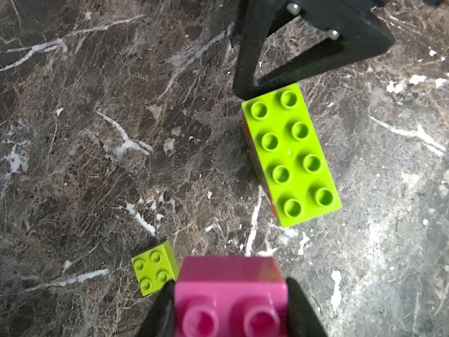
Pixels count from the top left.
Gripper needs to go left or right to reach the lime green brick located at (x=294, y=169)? Right!
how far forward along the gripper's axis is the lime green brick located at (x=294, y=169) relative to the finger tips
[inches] 2.3 in along the approach axis.
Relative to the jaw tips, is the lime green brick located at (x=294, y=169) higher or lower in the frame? In the frame, the lime green brick located at (x=294, y=169) appears higher than the jaw tips.
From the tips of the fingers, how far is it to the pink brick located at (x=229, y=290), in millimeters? About 19 mm straight-line.
